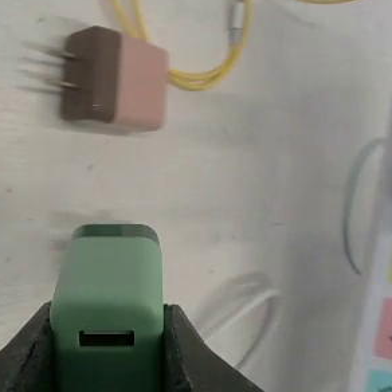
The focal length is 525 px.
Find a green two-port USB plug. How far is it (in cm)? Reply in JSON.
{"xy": [106, 349], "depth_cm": 11.6}
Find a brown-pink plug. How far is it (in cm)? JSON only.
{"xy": [116, 79], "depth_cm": 23.0}
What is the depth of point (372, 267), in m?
0.288
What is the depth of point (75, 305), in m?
0.115
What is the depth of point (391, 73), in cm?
45.1
